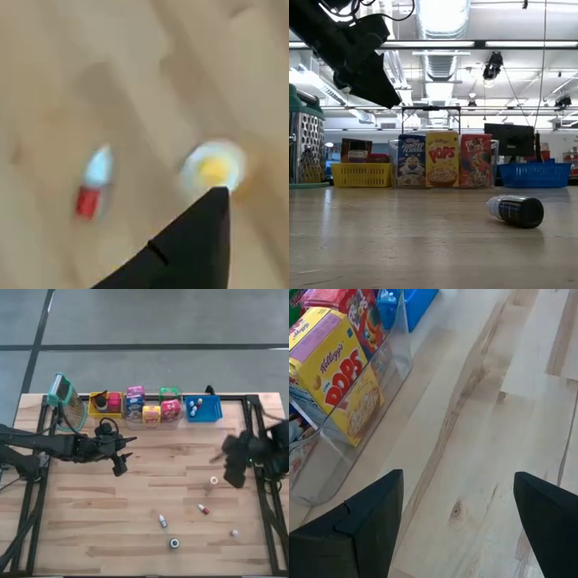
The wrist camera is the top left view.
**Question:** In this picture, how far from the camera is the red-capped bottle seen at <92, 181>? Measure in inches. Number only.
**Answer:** 12.6

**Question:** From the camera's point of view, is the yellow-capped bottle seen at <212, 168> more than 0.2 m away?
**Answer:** Yes

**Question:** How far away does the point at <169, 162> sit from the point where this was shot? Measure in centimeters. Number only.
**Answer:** 32.2

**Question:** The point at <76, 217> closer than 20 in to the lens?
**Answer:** Yes

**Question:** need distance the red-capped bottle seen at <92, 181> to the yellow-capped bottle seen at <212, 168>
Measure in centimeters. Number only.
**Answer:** 8.0

